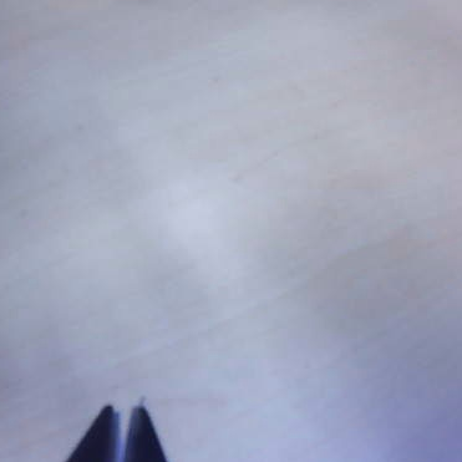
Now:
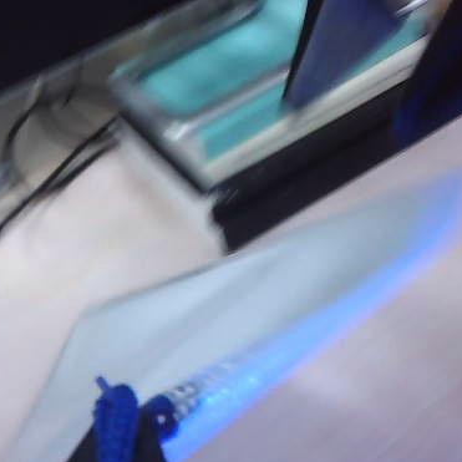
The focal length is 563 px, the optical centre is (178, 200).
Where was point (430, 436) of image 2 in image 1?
[338, 294]
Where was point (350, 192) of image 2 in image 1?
out of view
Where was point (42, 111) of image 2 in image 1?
out of view
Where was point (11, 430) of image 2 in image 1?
out of view
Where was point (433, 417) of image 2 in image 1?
[351, 268]
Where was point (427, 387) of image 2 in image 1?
[352, 225]
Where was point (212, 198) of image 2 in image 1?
out of view
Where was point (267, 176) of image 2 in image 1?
out of view
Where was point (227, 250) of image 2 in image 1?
out of view
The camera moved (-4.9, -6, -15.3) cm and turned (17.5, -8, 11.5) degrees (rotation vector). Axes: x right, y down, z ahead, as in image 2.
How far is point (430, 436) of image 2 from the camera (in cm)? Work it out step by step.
In image 1: (338, 294)
Lens distortion: small
Corrected for the turn = (338, 294) rotated by (-17.5, 8, -11.5) degrees = (486, 447)
Parallax in x = 486 - 430 = 56 px
Pixels from centre = 486 - 178 = 308 px
Depth = (focal length · move right - pixels from centre · move ahead) / parallax = (563 · (-4.9) - 308 · (-15.3)) / 56 = (-2758.7 - (-4712.4)) / 56 = 1953.7 / 56 = 34.9 cm
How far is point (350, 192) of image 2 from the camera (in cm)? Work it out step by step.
In image 1: out of view, so can't triangulate
Estimated depth ≈ 51.4 cm
